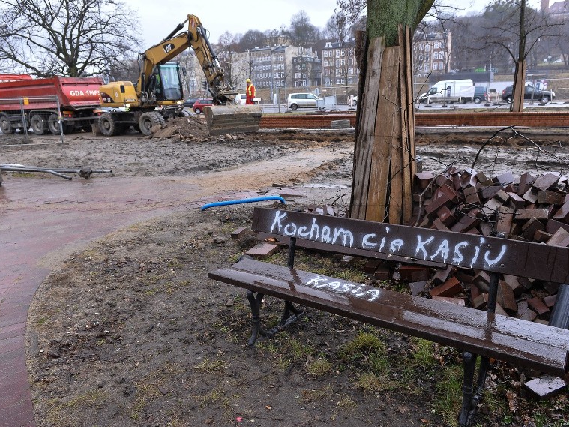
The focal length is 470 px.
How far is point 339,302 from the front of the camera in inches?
119

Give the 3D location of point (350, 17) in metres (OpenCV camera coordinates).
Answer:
(1.45, -4.29, 10.35)

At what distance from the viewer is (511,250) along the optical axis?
9.00ft

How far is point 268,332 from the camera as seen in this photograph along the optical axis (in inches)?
140

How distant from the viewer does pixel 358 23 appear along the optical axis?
1343 centimetres

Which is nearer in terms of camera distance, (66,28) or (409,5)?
(409,5)

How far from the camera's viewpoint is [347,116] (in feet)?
62.5

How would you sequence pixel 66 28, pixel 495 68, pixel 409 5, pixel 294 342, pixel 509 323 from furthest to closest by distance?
pixel 495 68 > pixel 66 28 > pixel 409 5 > pixel 294 342 > pixel 509 323

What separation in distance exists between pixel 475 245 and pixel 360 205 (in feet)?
7.35

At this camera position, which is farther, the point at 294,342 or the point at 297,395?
the point at 294,342

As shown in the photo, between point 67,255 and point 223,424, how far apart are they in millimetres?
3670

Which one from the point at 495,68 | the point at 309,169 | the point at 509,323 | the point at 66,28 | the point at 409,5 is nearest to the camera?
the point at 509,323

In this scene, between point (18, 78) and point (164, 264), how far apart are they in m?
28.4

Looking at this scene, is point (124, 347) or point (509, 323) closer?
point (509, 323)

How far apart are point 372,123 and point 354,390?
2.84 m

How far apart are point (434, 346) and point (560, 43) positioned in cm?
8337

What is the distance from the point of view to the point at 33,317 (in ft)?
12.9

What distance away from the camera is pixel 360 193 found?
505cm

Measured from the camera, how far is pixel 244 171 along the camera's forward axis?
11.4m

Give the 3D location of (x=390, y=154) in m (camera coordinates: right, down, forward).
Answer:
(1.08, -0.61, 4.83)

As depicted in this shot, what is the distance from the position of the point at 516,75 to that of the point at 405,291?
55.8 ft

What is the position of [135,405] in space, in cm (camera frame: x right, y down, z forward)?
(-89, 114, 282)

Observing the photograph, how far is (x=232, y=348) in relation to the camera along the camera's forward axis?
341cm
